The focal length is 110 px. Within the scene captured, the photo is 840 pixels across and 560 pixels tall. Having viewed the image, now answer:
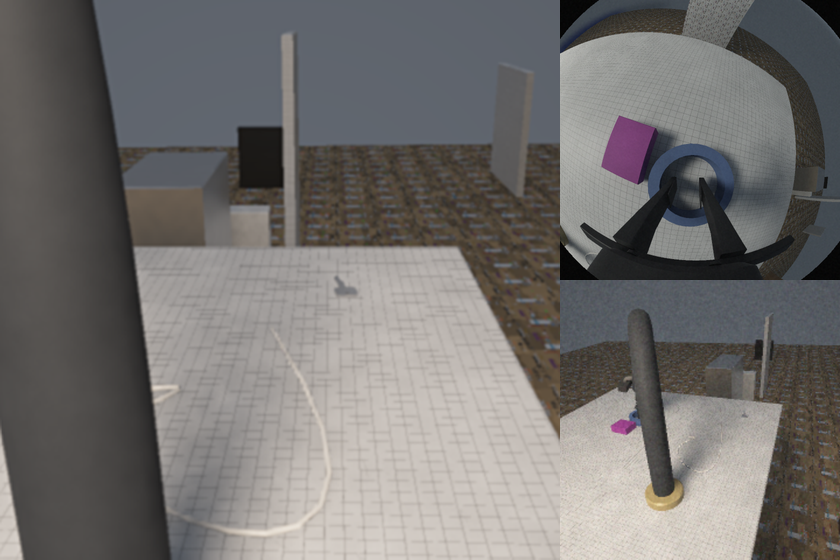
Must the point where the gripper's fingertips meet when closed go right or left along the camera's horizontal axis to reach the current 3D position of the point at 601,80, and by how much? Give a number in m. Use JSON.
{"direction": "left", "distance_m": 0.176}

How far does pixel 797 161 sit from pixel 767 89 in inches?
63.07

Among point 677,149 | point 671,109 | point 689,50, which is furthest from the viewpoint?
point 689,50

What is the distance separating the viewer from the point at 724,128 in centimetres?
16.2

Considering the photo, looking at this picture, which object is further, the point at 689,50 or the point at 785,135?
the point at 785,135

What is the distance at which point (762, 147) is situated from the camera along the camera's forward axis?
0.578 ft

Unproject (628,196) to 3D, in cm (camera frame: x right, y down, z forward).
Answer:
(-9.5, 7.5, 10.7)

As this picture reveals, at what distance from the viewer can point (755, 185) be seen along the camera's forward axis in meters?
0.157

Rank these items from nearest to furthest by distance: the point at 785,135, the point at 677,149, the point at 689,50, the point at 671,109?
the point at 677,149
the point at 671,109
the point at 689,50
the point at 785,135

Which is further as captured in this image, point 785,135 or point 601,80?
point 785,135

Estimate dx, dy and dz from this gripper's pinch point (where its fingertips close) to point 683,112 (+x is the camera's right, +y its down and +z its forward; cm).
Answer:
(-0.9, -9.4, 2.6)

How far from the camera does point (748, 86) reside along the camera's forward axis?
0.661ft

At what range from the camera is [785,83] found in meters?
1.495

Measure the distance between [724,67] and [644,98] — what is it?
0.180 m

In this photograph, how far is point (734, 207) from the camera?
14.0cm

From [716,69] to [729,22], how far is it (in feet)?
4.066

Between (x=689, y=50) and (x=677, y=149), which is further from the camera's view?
(x=689, y=50)

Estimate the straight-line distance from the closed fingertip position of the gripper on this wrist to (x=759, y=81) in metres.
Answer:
0.285

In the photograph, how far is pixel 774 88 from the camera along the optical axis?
239 mm

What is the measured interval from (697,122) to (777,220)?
28.7 cm

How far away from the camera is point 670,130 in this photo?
14.1 centimetres

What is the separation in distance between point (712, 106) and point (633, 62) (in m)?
0.186

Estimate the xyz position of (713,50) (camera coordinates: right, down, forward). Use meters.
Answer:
(0.035, -0.230, 0.206)

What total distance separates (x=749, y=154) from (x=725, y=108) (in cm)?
8.6

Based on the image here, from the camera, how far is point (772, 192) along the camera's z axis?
0.540 ft

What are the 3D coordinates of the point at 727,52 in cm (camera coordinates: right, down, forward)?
(7.4, -23.8, 21.8)
